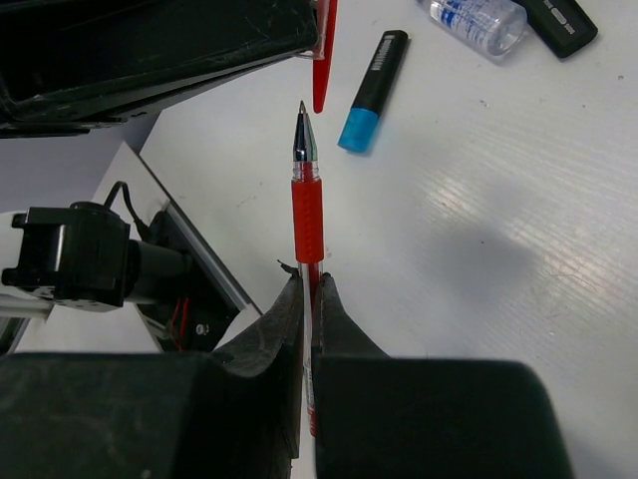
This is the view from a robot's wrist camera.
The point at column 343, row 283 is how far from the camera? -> 12.1 in
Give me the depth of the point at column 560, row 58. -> 9.6 in
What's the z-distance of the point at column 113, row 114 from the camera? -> 4.9 in
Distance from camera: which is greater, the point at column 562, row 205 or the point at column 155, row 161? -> the point at column 155, row 161
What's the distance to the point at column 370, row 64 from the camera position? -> 12.8 in
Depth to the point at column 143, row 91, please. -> 4.1 in
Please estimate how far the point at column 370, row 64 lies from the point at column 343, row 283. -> 7.2 in
